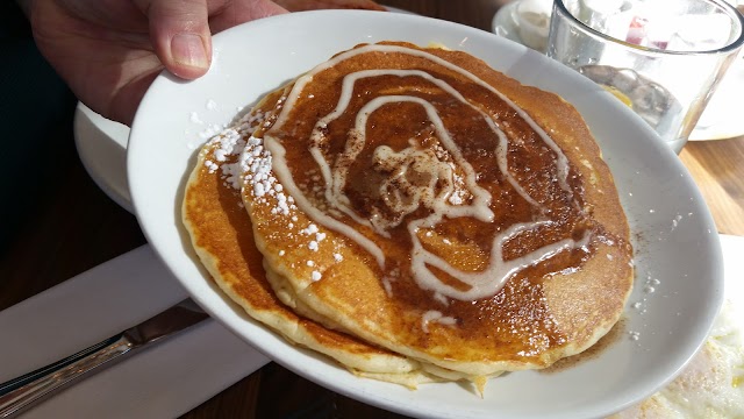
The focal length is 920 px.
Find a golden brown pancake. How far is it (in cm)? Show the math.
Position in the image: (440, 211)
Edge pixels: (258, 130), (624, 295)
Span in pixels = sqrt((624 - 258)**2 + (295 - 130)**2) = 401 px
Actual span ~ 17.5 cm
Depth = focal length * actual span / span in pixels = 920 * 17.5 / 401 = 40.1 cm
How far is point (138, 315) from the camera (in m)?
0.43
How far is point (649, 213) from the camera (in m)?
0.43
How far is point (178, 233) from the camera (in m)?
0.38
